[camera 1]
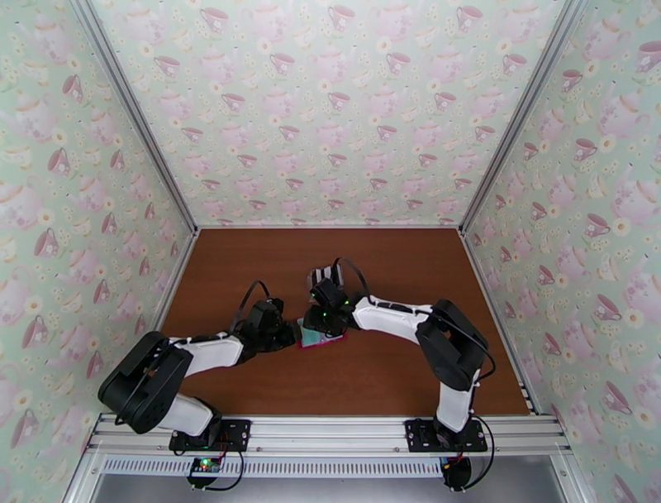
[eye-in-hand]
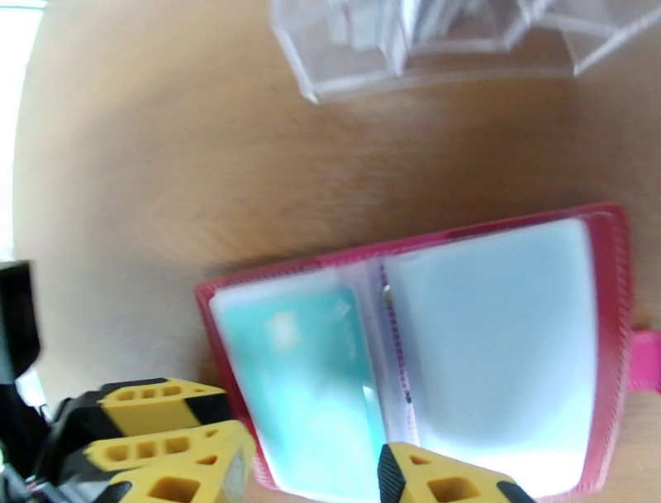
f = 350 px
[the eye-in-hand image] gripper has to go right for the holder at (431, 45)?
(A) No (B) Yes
(B) Yes
